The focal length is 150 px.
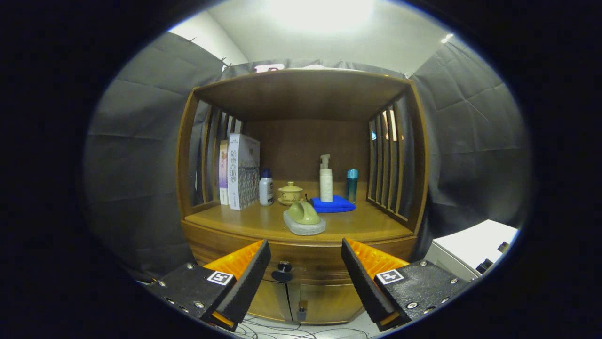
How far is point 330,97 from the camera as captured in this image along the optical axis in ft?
1.214

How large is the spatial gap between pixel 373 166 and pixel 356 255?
50.0 centimetres

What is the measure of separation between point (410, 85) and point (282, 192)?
503 mm

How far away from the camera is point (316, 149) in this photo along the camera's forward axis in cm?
60.2

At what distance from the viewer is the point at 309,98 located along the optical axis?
0.386 meters

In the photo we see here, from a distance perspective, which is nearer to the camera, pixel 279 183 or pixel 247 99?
pixel 247 99

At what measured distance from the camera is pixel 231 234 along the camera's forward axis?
267mm

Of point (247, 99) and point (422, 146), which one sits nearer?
point (422, 146)

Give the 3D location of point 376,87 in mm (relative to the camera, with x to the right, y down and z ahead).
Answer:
(167, -238, 275)

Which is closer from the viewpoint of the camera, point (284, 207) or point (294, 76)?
point (294, 76)

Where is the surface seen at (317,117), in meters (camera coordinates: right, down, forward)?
(0.047, -0.257, 0.560)

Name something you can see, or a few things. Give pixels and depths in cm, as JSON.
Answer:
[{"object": "wooden cabinet", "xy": [301, 256], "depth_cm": 24.9}, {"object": "lidded cup", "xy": [290, 192], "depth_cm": 48.7}, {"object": "blue cloth", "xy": [333, 204], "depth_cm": 45.4}, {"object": "countertop stand books", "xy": [239, 171], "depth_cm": 41.5}, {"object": "small white bottle", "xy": [266, 187], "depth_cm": 48.1}, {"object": "pump bottle", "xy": [326, 180], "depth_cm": 51.9}]

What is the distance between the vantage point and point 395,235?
24.9cm

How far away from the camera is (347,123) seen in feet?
1.913

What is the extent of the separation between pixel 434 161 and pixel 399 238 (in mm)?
948

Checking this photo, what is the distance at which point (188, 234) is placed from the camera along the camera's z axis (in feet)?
0.893

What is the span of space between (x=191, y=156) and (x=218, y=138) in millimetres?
626

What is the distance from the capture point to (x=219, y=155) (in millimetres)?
448
